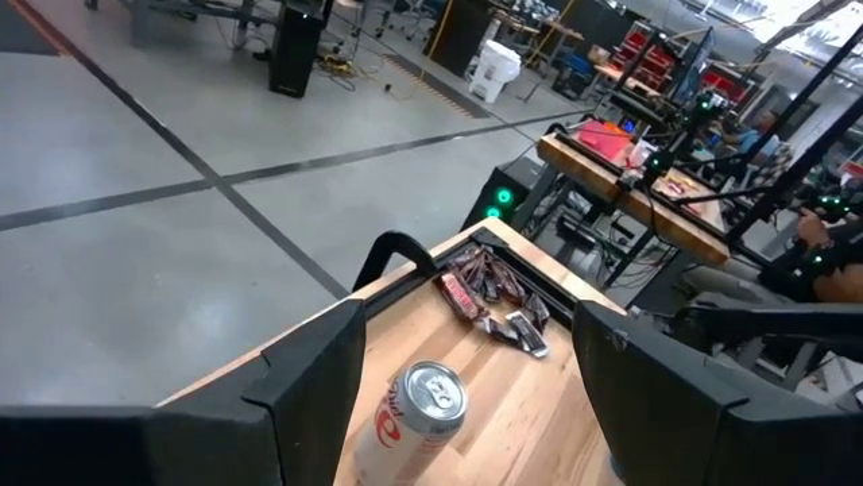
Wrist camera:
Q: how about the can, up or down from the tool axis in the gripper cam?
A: down
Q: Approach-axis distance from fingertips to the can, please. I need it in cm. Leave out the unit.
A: 16.5
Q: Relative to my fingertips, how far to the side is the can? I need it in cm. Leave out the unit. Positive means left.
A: 2.2
